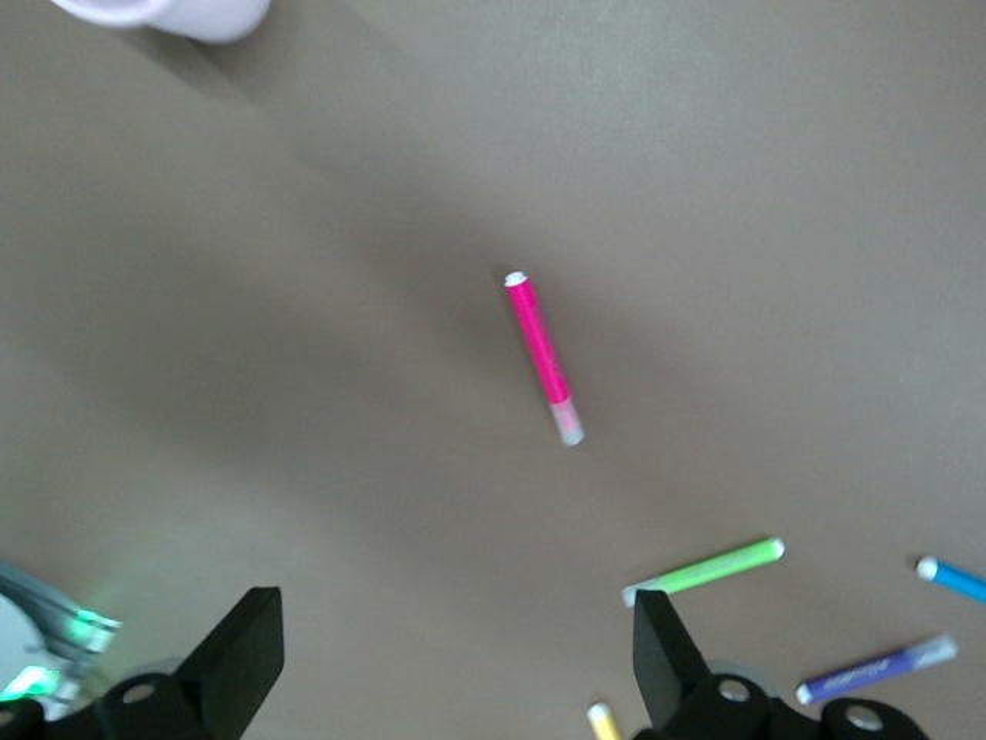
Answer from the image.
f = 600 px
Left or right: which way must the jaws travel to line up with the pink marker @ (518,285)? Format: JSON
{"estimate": "right"}
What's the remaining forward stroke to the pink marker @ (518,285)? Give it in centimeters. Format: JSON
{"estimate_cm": 24.0}
